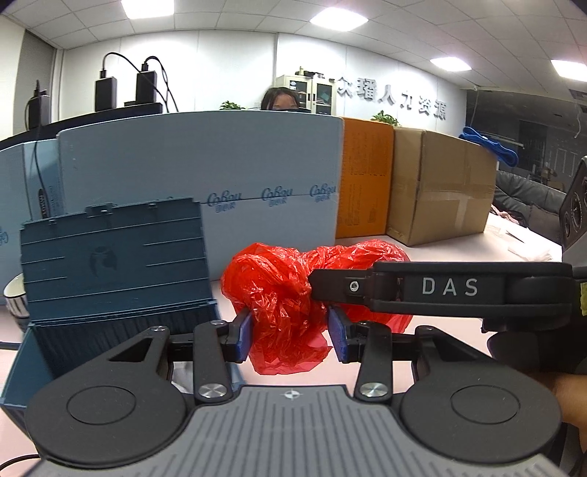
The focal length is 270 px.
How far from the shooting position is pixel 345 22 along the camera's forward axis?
8.884 ft

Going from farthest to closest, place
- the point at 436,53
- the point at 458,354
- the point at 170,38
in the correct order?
the point at 436,53
the point at 170,38
the point at 458,354

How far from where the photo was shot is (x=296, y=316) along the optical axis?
132 mm

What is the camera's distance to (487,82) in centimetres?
369.9

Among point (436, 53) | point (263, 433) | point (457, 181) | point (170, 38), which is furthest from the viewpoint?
point (436, 53)

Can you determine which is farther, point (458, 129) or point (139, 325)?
point (458, 129)

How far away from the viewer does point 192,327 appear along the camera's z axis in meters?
0.24

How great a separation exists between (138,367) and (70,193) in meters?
0.38

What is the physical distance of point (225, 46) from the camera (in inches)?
120.99

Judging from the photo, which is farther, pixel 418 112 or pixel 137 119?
pixel 418 112

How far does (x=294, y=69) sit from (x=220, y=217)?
13.073ft

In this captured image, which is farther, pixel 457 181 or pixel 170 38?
pixel 170 38

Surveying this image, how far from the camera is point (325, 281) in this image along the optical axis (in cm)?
12.5

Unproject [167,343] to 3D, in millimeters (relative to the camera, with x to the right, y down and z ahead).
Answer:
(-45, 35, 87)

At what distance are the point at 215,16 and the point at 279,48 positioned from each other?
1.12 m

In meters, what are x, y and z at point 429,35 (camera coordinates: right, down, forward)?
(1.902, -2.935, 2.600)

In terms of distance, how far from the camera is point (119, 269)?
213mm

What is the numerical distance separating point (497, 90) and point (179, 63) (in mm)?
6045

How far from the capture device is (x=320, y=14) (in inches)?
100.25

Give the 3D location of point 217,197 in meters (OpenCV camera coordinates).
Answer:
(-0.111, -0.073, 0.396)

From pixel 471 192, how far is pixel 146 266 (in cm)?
78.4

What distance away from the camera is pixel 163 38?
2.71 metres

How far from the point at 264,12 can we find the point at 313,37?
1.11 m
